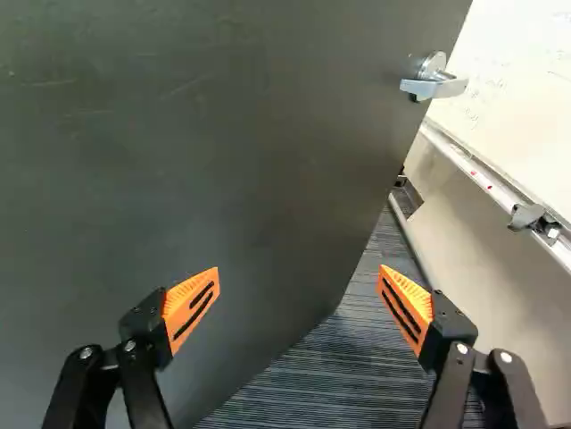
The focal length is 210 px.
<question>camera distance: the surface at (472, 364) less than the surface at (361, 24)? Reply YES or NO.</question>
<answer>YES</answer>
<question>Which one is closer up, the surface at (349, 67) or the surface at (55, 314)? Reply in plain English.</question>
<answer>Of the surface at (349, 67) and the surface at (55, 314), the one in front from the camera's view is the surface at (55, 314).</answer>
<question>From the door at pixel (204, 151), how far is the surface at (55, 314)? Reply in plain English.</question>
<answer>The 3D distance between the door at pixel (204, 151) and the surface at (55, 314) comes to 236 mm.</answer>
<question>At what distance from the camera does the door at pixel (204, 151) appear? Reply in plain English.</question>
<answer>The door at pixel (204, 151) sits 222 mm from the camera.</answer>
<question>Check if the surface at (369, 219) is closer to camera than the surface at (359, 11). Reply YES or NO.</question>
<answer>NO</answer>
